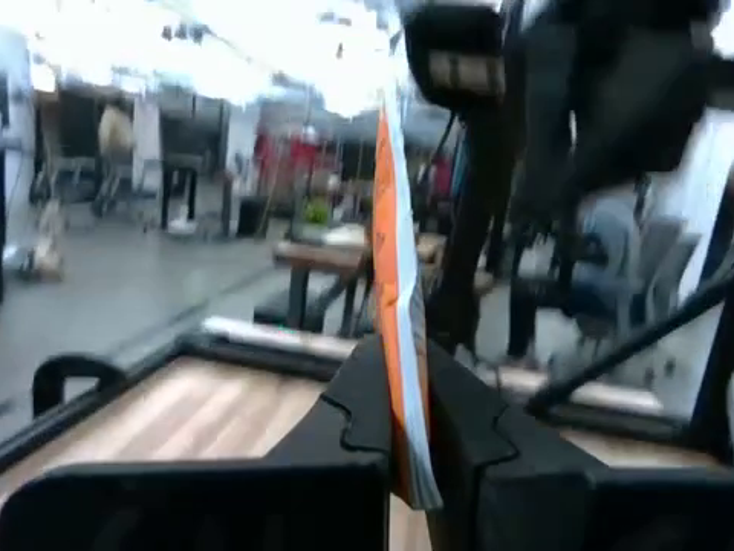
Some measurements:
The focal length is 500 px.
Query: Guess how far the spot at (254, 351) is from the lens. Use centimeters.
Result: around 76.9 cm
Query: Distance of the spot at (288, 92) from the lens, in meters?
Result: around 5.281 m
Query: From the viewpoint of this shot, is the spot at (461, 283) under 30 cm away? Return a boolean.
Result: false
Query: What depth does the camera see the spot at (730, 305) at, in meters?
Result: around 0.597 m
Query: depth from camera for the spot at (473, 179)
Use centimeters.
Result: around 54.7 cm
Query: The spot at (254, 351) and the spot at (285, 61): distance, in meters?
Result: around 5.082 m
